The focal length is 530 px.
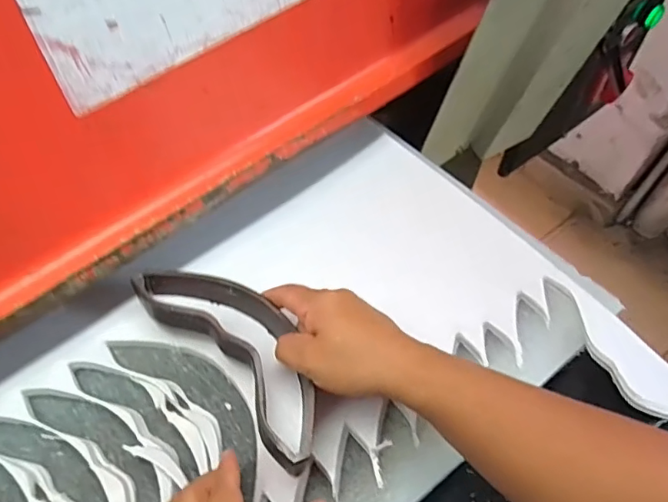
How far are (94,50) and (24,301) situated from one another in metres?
0.189

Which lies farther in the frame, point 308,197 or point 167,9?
point 308,197

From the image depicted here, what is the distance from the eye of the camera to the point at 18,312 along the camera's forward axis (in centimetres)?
38.0

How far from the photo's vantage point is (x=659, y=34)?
1.469 metres

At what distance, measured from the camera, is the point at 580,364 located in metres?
0.490

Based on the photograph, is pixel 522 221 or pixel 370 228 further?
pixel 522 221

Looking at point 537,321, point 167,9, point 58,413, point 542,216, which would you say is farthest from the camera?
point 542,216

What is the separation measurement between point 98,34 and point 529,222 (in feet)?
5.974

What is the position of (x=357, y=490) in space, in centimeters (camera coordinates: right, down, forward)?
(1.8, 18.5, 39.1)

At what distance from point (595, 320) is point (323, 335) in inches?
9.99

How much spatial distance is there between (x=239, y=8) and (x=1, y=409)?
36.5cm

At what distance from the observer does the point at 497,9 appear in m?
0.488

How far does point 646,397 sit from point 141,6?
18.74 inches

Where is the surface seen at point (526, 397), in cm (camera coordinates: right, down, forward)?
(12.4, 9.7, 34.3)

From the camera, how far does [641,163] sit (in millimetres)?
1707

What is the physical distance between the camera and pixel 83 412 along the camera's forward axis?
418mm

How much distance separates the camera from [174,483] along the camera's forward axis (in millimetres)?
373

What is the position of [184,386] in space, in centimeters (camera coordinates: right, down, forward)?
(-12.9, 11.7, 43.4)

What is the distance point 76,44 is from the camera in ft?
1.052

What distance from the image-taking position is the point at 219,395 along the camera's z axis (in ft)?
1.414

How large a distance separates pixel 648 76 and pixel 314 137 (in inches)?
55.27

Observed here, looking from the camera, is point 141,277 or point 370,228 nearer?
point 141,277

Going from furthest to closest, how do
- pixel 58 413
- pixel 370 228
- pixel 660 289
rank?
pixel 660 289, pixel 370 228, pixel 58 413
